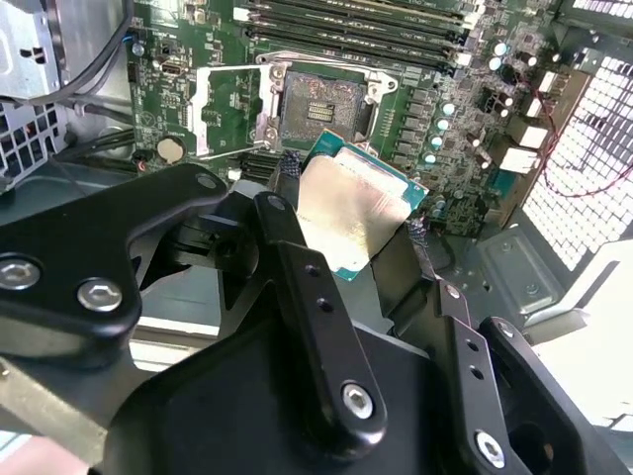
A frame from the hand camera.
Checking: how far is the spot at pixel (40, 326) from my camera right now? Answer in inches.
approx. 2.2 in
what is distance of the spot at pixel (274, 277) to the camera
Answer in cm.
approx. 8.6 cm
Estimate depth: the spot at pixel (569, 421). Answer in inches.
approx. 3.3 in
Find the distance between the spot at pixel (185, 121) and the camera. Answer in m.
approx. 0.303 m
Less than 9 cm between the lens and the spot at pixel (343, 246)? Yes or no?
no
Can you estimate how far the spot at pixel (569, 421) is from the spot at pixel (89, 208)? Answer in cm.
approx. 11.0 cm
